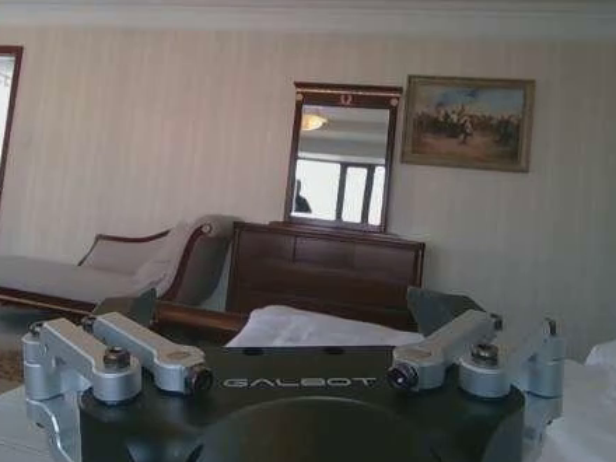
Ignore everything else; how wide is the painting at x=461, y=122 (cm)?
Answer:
Approximately 79.3 cm
